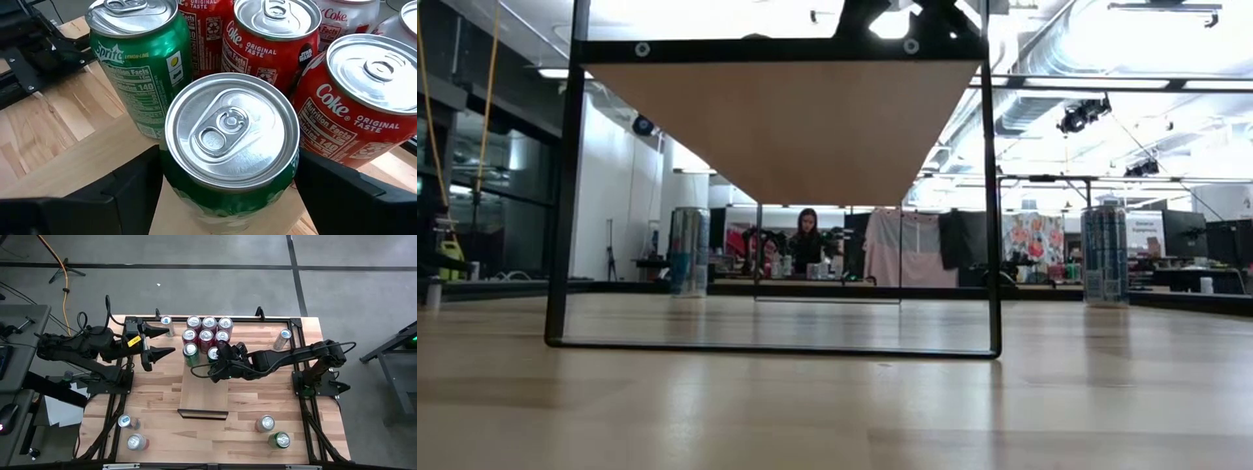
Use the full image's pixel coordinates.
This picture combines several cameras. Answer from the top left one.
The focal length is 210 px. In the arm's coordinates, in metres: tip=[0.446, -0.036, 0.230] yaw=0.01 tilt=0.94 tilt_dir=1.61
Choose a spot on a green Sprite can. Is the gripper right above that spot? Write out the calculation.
Green Sprite can: at (140, 62)
Where the gripper would land: (233, 153)
Gap right in the image ≈ -0.053 m
Gap up in the image ≈ 0.053 m
Image right, in the arm's axes = (cos(yaw), sin(yaw)) = (cos(0.01), sin(0.01)) = (1.000, 0.010)
Image up, in the arm's axes = (-sin(yaw), cos(yaw)) = (-0.010, 1.000)
Move = gap right × image right + gap up × image up = -0.053 × (1.000, 0.010) + 0.053 × (-0.010, 1.000) = (-0.054, 0.052) m
New position = tip + move = (0.446, -0.036) + (-0.054, 0.052) = (0.392, 0.016) m
Length of the move = √((-0.054)² + 0.052²) = 0.075 m
Lined up (within 0.02 m)? 0.075 ≥ 0.02, so no
